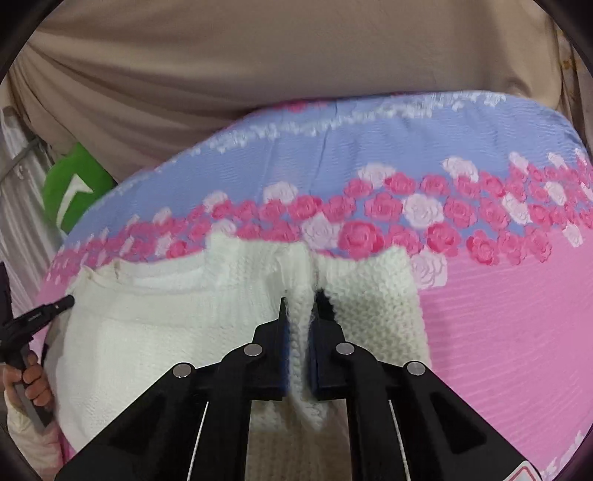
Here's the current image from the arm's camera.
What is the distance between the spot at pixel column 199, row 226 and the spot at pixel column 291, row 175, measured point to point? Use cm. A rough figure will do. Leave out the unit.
12
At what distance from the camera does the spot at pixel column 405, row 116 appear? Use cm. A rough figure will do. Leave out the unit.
26
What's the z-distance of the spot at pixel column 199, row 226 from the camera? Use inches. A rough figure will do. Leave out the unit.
10
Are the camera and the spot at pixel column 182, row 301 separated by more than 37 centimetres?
No
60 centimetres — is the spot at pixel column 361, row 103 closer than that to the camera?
Yes
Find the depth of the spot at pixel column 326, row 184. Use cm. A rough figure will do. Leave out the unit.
23
